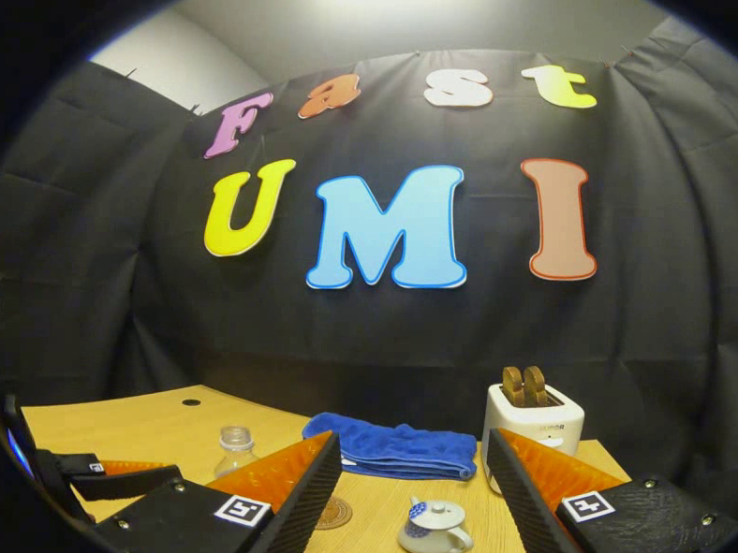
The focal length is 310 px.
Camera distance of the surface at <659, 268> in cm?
41.2 centimeters
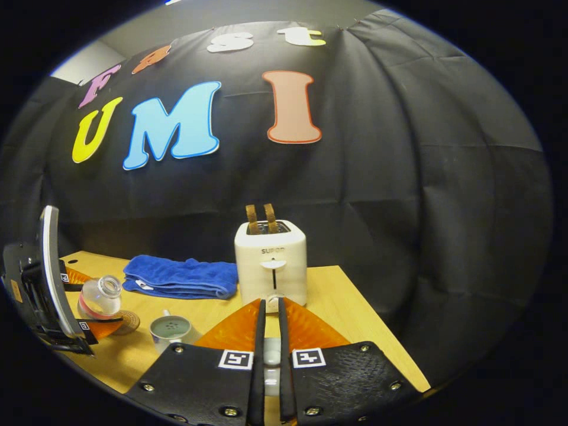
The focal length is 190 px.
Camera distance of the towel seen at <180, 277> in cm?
38.5 centimeters
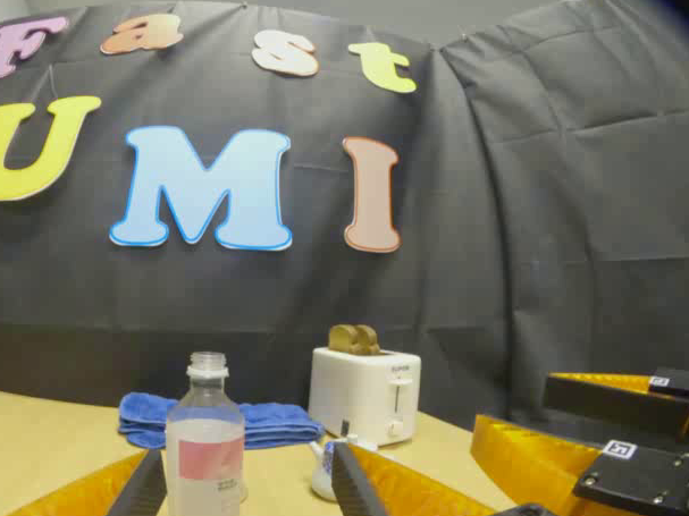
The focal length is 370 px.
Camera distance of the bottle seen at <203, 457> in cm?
21.7 centimeters
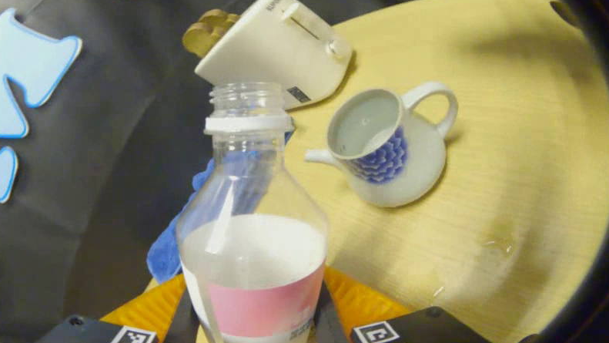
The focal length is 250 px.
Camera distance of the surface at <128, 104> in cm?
33.8 centimeters
